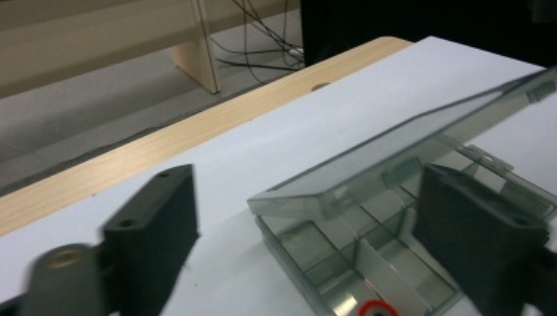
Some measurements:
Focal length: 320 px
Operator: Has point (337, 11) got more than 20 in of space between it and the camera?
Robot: yes
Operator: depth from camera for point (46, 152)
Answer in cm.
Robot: 151.9 cm
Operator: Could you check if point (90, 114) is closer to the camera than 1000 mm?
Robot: no
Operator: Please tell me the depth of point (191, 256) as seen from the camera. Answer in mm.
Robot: 271 mm
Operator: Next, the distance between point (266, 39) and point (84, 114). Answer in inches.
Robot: 51.1 in
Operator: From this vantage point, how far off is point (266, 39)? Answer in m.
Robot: 2.343 m
